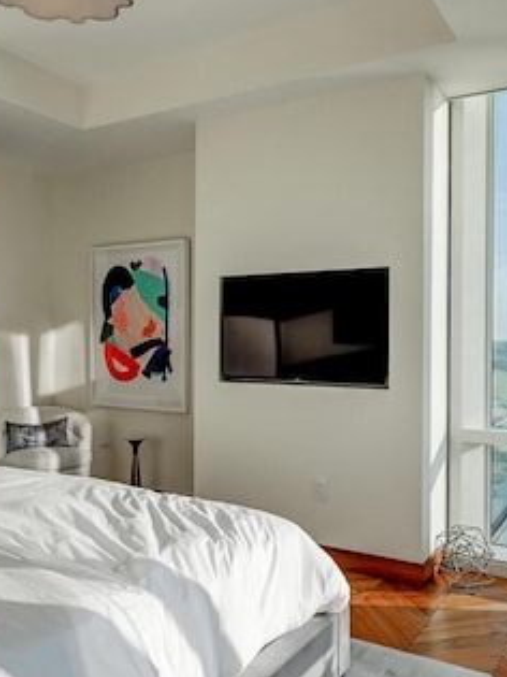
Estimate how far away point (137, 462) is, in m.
4.49
